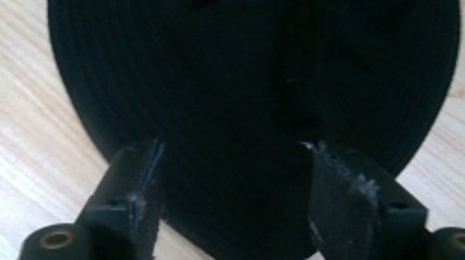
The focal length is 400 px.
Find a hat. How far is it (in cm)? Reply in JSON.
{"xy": [250, 45], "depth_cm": 20.9}
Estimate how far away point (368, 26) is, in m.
0.230
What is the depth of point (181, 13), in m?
0.213
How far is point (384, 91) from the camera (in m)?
0.233
